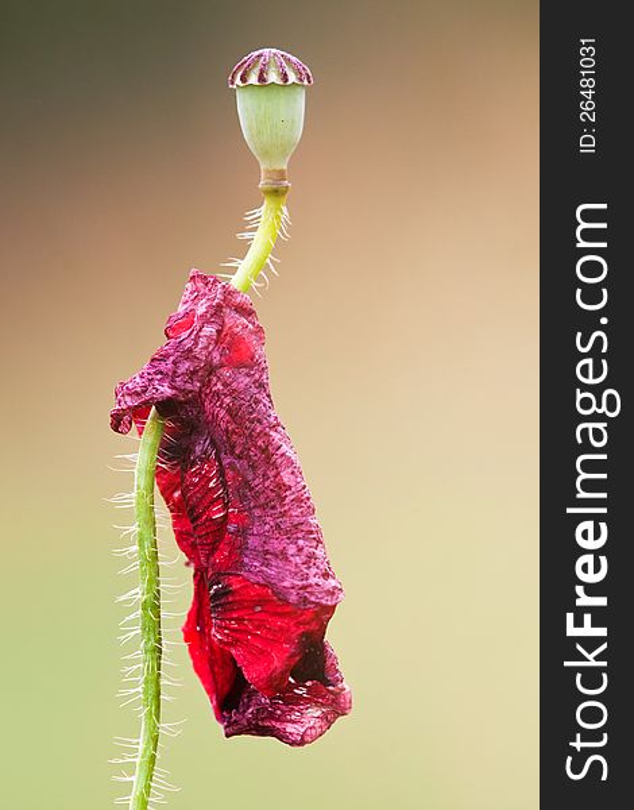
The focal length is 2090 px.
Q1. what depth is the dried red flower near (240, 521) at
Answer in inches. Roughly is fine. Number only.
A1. 10

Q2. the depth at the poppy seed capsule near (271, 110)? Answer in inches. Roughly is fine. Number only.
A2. 10

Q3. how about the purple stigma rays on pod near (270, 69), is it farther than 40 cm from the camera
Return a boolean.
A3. false

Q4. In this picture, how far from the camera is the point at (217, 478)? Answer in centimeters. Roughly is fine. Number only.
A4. 26

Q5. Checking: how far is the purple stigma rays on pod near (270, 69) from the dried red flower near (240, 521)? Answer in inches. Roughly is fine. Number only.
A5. 2

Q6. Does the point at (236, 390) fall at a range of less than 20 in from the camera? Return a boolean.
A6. true

